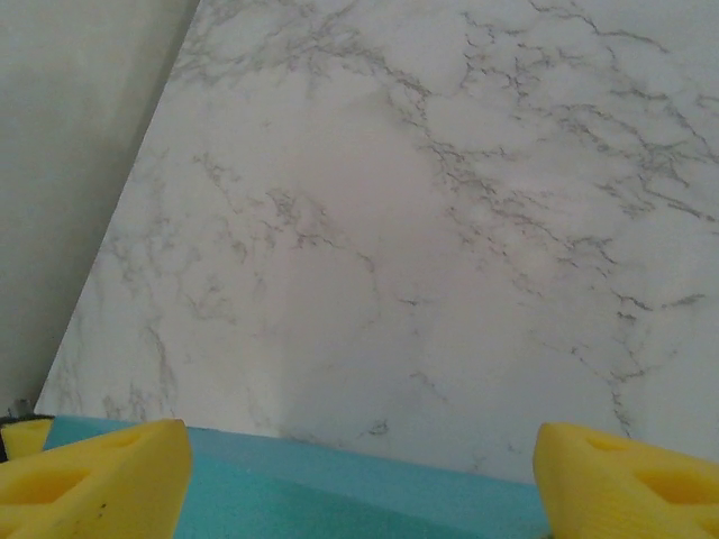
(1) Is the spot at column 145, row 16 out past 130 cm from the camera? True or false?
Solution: False
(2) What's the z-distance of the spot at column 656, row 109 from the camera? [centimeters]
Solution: 19.1 cm
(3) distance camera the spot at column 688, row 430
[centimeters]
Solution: 16.0 cm
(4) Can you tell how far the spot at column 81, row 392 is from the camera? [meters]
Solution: 0.483 m
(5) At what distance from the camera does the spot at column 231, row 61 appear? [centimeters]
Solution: 44.0 cm
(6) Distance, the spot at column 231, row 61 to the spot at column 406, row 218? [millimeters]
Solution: 297 mm
